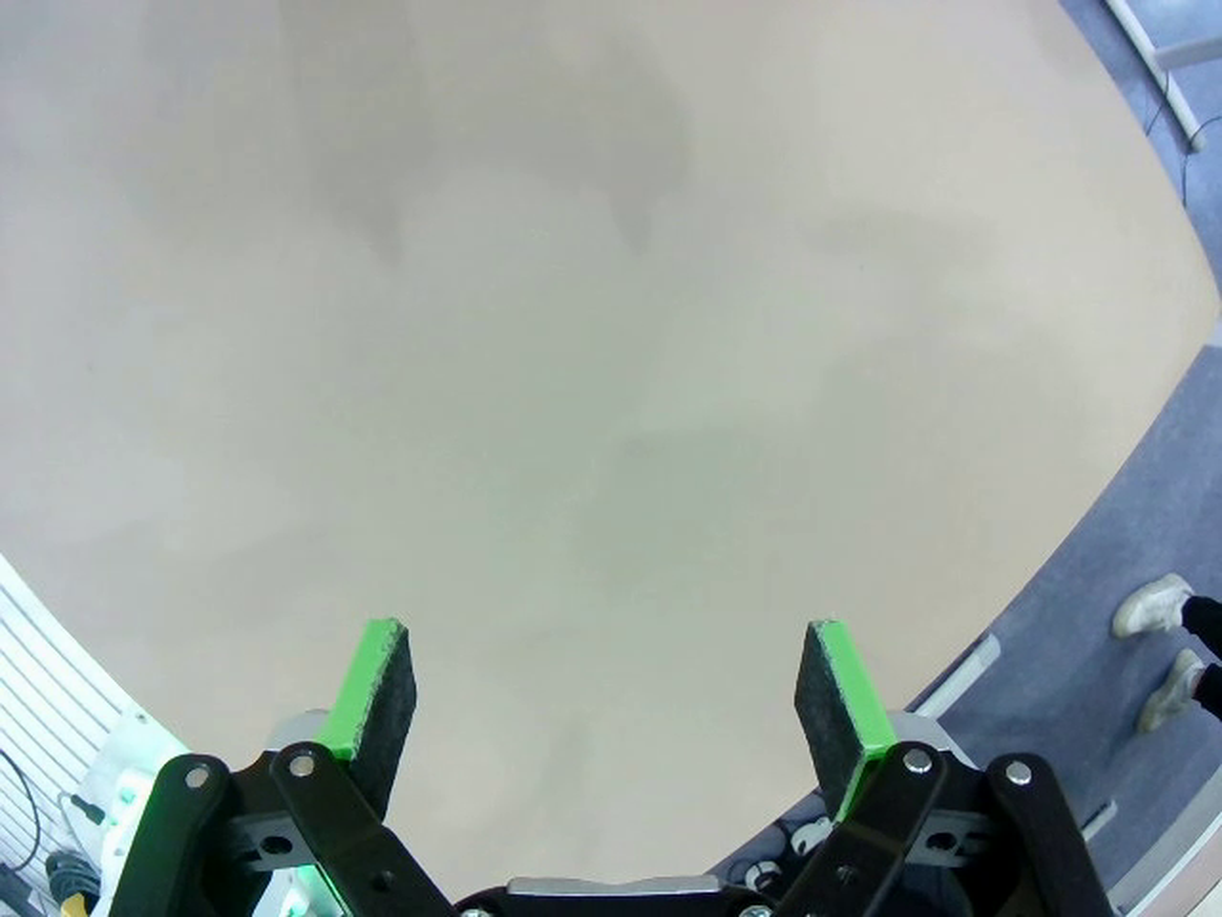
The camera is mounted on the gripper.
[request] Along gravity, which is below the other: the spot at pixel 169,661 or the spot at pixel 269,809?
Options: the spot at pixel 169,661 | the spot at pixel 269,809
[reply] the spot at pixel 169,661
